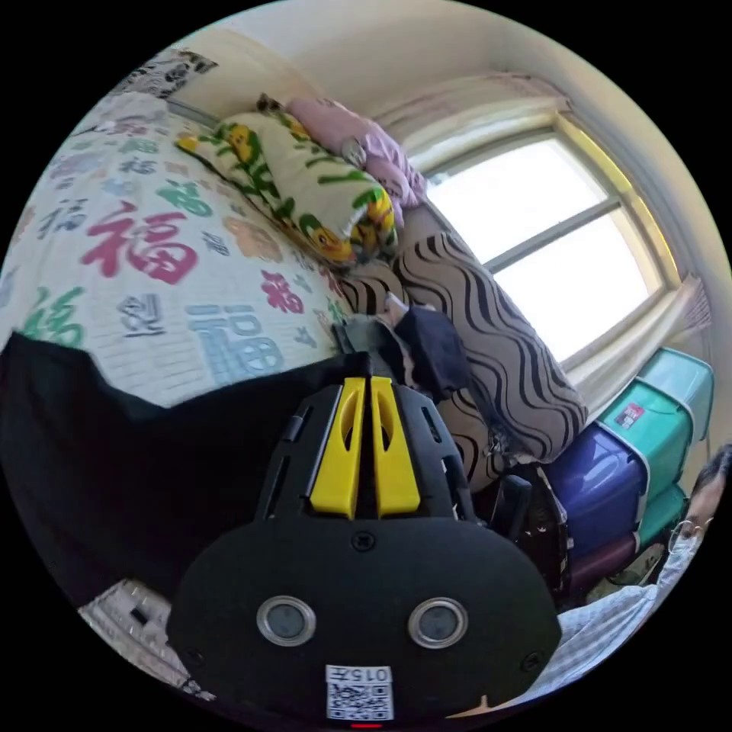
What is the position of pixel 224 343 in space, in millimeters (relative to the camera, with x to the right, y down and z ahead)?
(-222, -46, 286)

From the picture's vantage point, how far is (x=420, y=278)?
2.681ft

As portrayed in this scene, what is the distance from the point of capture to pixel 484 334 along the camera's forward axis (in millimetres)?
757

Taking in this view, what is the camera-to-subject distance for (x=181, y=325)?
22.8 centimetres

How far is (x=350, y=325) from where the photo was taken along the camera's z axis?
575mm

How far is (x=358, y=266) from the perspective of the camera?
87.3 centimetres

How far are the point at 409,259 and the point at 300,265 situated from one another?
46.6cm

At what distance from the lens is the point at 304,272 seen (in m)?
0.64

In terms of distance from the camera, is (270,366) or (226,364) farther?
(270,366)

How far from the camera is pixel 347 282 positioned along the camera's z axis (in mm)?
842

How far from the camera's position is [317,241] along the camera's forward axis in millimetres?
665

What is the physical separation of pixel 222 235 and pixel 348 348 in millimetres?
436

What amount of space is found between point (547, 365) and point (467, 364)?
0.44 m

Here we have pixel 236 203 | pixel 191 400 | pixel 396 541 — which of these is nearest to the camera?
pixel 396 541

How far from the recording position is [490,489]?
2.522 ft

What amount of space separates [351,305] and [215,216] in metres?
0.59

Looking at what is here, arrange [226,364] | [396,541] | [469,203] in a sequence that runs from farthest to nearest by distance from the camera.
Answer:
[469,203], [226,364], [396,541]

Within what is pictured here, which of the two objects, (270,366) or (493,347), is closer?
(270,366)

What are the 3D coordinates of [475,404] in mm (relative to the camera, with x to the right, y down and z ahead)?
(442, 129, 810)

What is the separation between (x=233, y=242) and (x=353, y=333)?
1.286 ft

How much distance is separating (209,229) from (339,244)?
0.48 meters

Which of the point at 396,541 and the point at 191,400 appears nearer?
the point at 396,541

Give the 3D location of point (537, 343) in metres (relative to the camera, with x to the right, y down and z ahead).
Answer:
(0.706, -0.123, 0.723)
